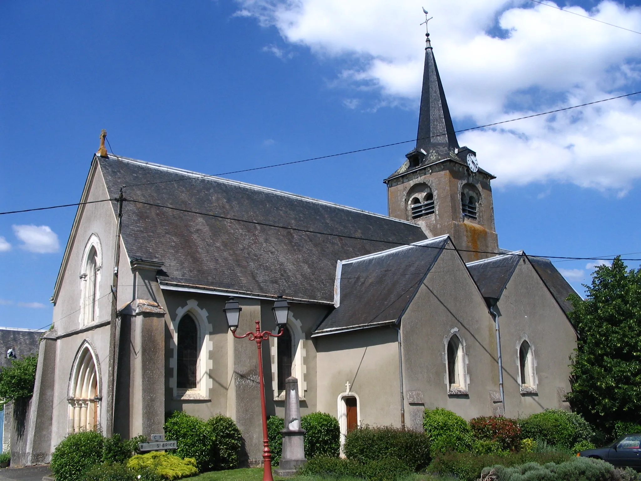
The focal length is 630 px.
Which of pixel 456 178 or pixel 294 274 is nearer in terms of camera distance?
pixel 294 274

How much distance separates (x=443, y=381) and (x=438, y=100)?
18612mm

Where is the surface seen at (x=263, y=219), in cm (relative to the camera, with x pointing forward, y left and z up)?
(2406, 218, 80)

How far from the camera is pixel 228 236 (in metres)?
21.9

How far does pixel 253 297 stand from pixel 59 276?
310 inches

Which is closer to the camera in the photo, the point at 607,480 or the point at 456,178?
the point at 607,480

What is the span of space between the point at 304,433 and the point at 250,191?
456 inches

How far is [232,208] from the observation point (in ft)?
77.1

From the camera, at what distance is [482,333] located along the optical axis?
71.2ft

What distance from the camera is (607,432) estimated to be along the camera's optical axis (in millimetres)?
23016

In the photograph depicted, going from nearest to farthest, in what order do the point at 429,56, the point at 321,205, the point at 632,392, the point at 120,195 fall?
the point at 120,195 → the point at 632,392 → the point at 321,205 → the point at 429,56

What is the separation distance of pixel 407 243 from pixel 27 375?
54.6 feet

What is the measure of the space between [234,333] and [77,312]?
23.6ft

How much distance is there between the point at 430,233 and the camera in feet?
104

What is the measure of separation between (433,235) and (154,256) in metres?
16.6

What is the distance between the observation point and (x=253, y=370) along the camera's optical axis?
18984mm

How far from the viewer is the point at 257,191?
25.6m

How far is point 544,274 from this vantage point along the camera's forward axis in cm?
3105

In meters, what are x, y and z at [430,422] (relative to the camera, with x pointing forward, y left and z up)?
(18.11, -3.15, -5.22)

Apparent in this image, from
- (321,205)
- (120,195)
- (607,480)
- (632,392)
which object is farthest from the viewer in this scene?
(321,205)

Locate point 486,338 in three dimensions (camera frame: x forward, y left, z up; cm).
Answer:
(2183, -574, -338)

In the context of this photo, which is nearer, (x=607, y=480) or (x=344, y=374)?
(x=607, y=480)

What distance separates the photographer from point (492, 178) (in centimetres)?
3469
